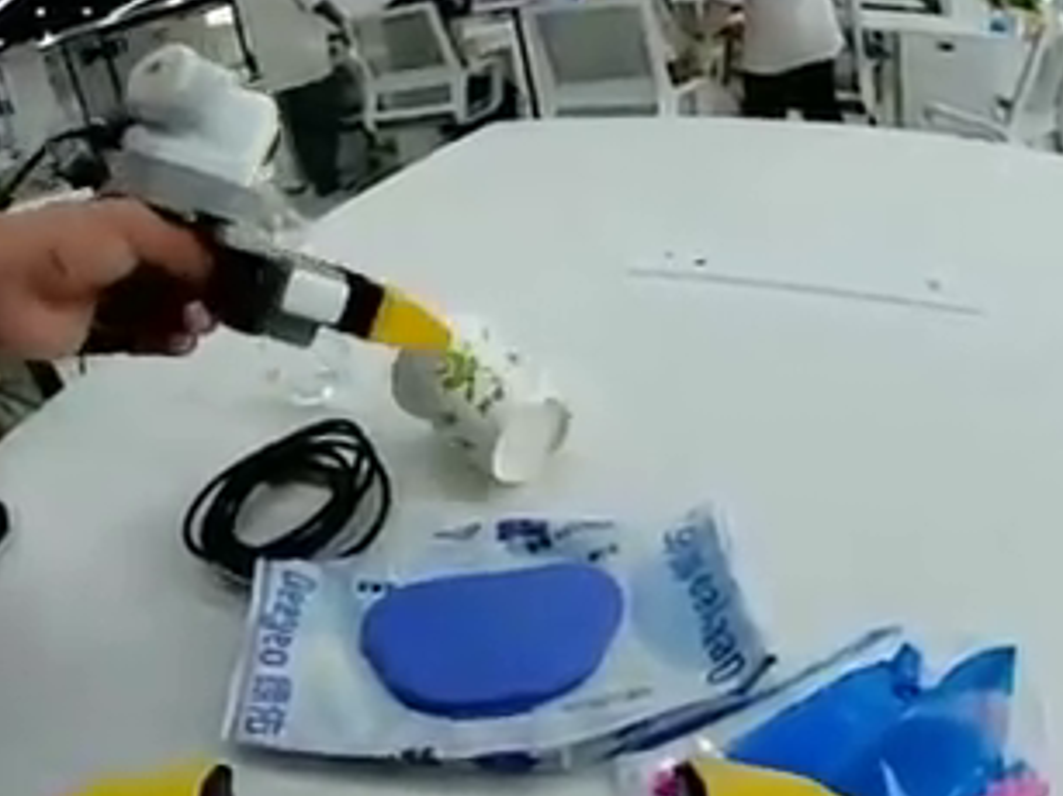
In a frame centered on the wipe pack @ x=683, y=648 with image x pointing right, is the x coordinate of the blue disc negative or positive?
Negative.
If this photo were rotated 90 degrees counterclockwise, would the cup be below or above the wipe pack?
Below.
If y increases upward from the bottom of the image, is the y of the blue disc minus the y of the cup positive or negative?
Negative.
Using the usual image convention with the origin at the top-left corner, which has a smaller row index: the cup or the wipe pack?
The cup.
